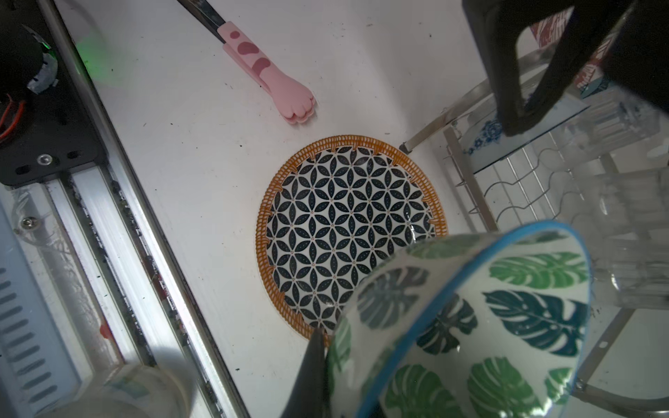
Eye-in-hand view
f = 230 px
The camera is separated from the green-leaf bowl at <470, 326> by 12 cm.
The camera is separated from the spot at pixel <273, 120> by 28 cm.
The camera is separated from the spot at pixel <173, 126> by 25 cm.
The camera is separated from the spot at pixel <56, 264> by 20 cm.
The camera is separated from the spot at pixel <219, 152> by 26 cm.
